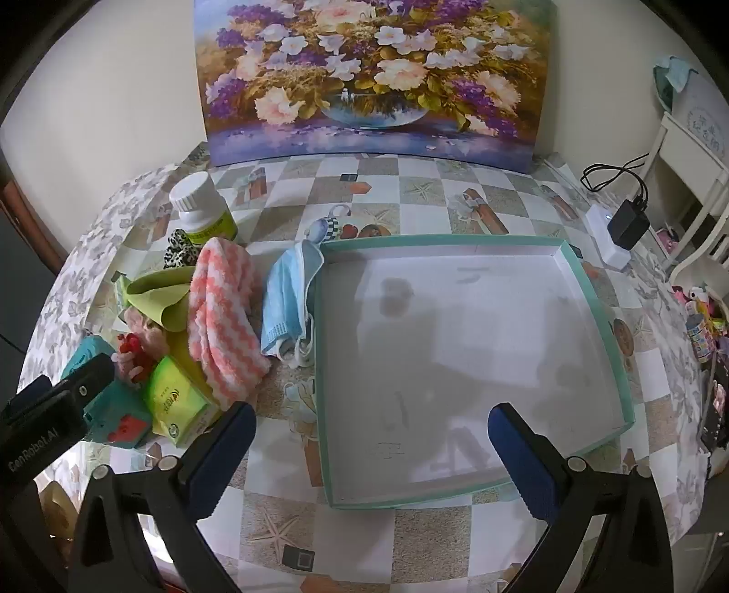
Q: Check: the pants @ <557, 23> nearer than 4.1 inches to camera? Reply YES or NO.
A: not in the image
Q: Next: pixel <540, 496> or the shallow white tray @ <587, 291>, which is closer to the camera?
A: pixel <540, 496>
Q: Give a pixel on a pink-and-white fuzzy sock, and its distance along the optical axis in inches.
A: <226, 314>, 8 inches
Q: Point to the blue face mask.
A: <288, 297>
